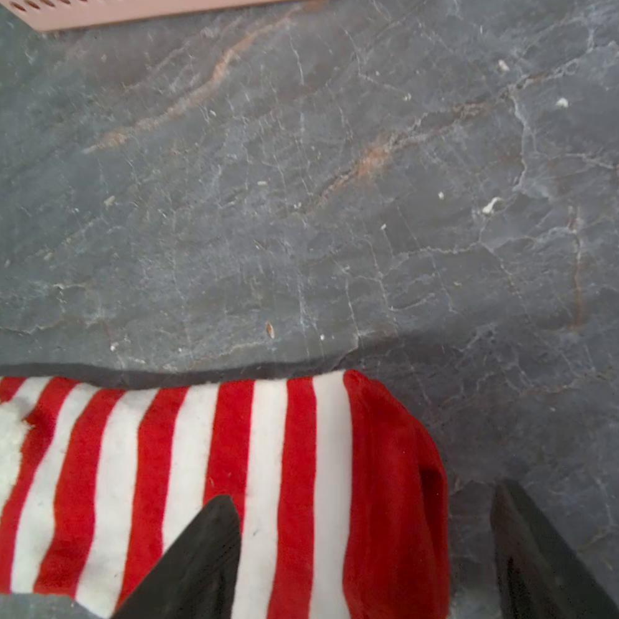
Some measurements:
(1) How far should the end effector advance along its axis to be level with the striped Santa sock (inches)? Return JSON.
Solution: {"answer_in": 2.2}
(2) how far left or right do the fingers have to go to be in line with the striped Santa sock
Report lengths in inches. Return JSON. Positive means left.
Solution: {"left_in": 5.0}
